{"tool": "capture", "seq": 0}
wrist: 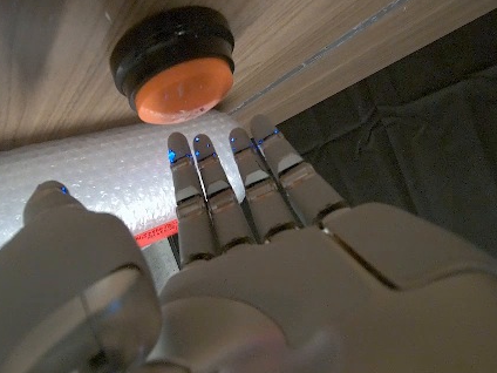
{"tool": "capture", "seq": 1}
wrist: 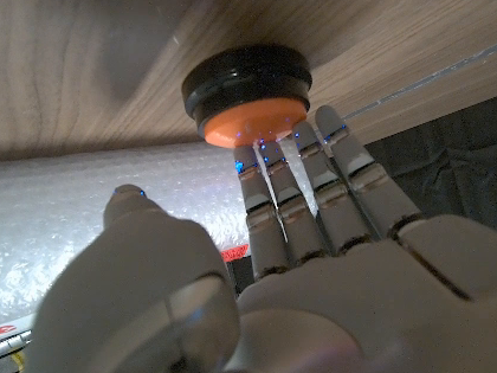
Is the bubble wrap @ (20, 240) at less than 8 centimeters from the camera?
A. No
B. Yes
A.
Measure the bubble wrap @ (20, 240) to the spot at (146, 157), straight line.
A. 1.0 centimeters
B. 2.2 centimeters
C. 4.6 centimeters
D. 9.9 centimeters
D.
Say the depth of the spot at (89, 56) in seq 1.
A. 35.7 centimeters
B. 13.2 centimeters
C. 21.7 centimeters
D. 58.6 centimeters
B.
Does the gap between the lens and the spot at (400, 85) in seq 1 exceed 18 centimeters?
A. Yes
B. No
A.
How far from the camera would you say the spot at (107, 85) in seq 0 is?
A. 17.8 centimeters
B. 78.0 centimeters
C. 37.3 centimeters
A.
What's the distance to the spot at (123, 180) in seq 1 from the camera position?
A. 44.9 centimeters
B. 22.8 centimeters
B.
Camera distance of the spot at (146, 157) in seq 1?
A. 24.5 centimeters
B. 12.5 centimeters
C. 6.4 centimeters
A.
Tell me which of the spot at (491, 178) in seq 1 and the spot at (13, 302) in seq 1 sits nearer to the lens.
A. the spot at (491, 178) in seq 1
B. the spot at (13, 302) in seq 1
B.
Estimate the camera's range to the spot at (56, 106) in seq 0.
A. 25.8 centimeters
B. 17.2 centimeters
B.
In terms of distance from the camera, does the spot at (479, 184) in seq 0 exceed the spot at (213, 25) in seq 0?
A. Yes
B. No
A.
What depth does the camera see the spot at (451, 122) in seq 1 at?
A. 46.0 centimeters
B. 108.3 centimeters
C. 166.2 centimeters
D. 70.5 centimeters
A.
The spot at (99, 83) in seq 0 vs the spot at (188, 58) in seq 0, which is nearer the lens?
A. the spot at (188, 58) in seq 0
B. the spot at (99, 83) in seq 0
A.
